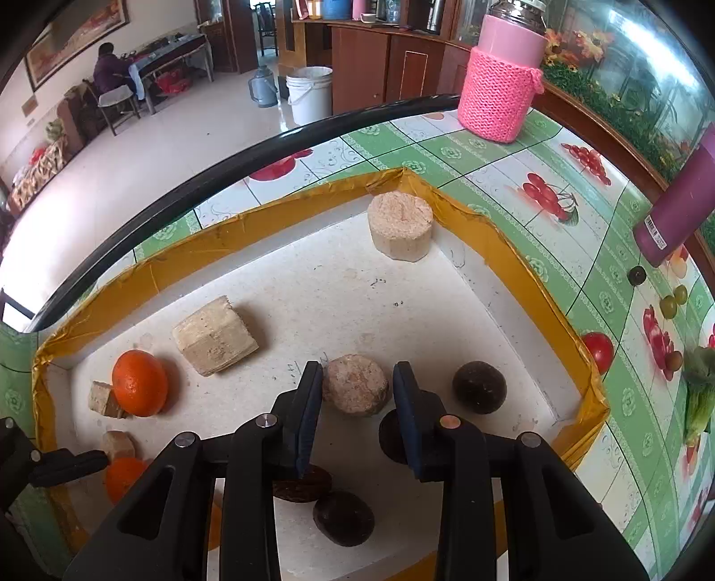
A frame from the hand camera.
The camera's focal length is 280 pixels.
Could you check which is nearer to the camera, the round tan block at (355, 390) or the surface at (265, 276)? the round tan block at (355, 390)
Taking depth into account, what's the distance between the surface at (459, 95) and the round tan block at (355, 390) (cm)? 39.7 cm
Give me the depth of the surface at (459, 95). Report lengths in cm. 28.9 cm
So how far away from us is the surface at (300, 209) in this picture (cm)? 14.5 cm
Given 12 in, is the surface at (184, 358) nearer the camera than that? yes
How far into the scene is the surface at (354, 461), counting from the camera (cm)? 11.2 cm
